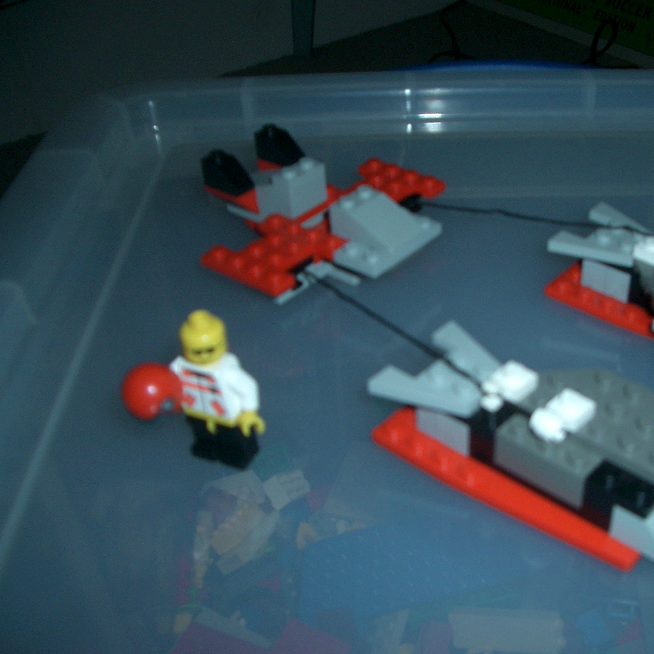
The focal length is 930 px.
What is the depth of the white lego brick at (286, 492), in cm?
50.1
